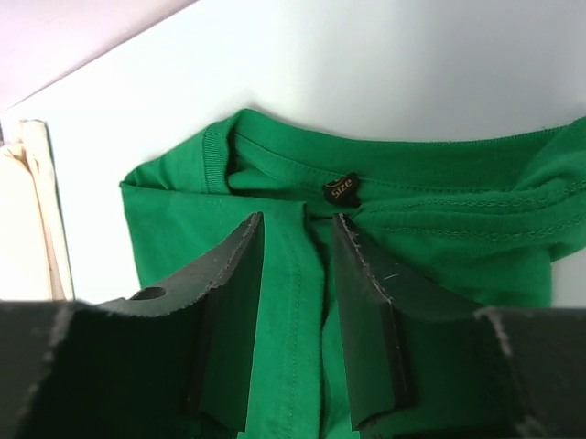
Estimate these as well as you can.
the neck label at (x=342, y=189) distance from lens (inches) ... 6
